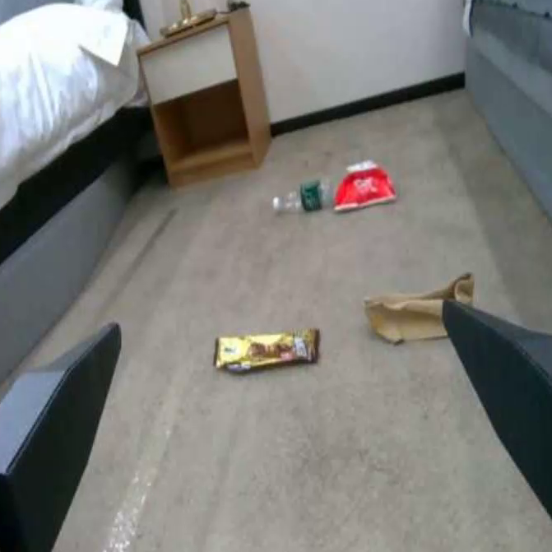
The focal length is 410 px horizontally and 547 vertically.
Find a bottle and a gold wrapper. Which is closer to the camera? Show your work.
Bottle: pixel (315, 194), depth ~ 117.0 cm
Gold wrapper: pixel (238, 353), depth ~ 78.8 cm
Depths: 78.8 < 117.0
Closer to the camera: gold wrapper
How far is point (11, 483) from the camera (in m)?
0.07
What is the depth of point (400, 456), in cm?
55.4
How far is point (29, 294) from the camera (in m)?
1.06
